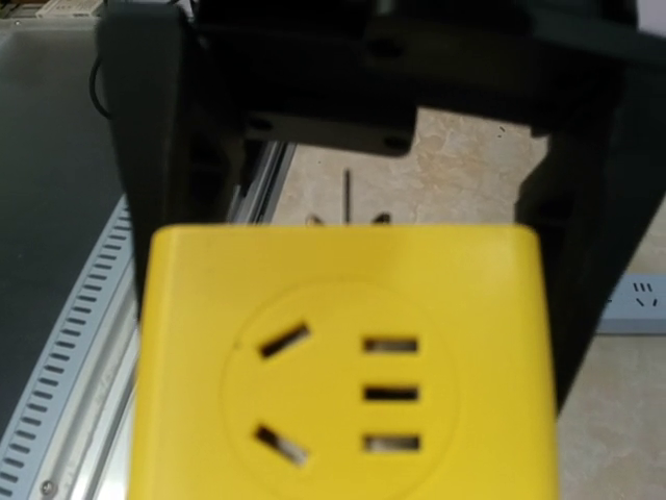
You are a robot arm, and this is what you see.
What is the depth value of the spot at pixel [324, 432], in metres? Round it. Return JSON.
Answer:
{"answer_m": 0.06}
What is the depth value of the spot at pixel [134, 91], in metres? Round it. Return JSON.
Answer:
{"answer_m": 0.10}
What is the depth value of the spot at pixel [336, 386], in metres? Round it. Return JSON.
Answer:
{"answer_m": 0.07}
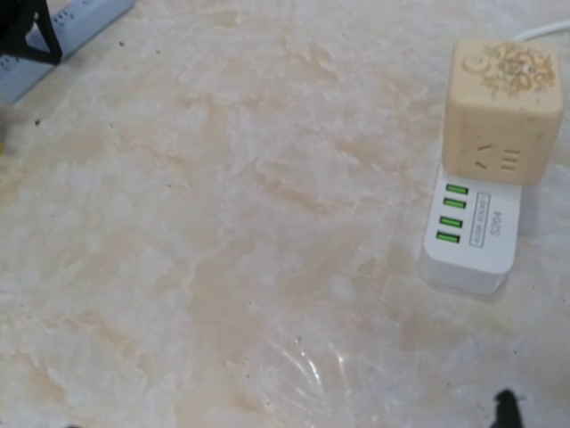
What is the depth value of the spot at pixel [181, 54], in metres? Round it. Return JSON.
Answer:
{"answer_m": 0.39}
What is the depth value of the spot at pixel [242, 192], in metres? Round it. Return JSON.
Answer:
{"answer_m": 0.31}
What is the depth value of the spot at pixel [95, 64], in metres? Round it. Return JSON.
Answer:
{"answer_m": 0.41}
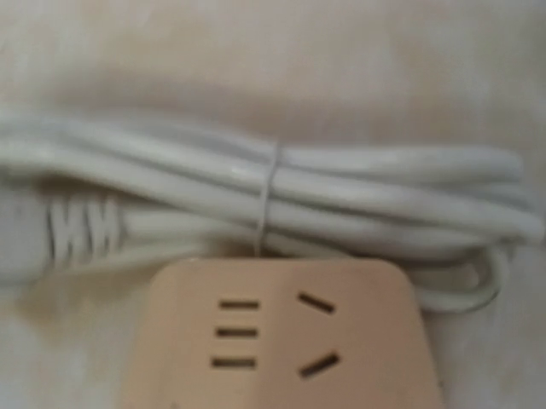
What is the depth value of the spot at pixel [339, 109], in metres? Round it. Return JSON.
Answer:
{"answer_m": 0.14}
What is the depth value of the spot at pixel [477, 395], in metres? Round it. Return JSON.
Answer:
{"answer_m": 0.12}
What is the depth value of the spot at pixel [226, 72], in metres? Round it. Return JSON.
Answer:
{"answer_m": 0.15}
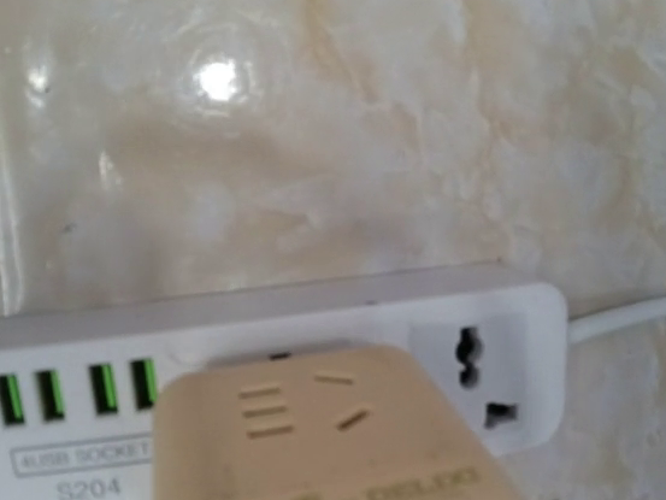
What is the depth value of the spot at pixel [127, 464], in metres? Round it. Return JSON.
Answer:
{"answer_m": 0.14}
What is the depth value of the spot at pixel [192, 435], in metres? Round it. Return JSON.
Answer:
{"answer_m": 0.10}
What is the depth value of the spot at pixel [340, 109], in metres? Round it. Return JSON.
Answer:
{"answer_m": 0.17}
